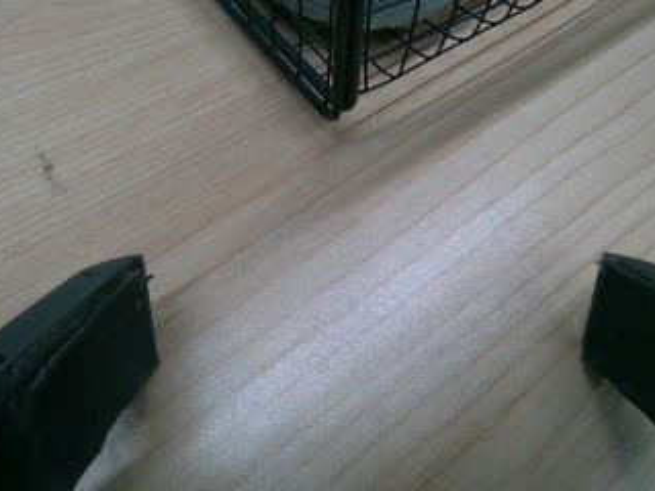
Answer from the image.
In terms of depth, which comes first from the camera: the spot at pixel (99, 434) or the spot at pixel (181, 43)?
The spot at pixel (99, 434)
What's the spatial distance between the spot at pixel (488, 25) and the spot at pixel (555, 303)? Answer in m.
About 0.095 metres
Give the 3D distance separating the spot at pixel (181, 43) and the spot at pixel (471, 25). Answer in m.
About 0.095 metres
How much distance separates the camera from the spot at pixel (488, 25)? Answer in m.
About 0.145 metres
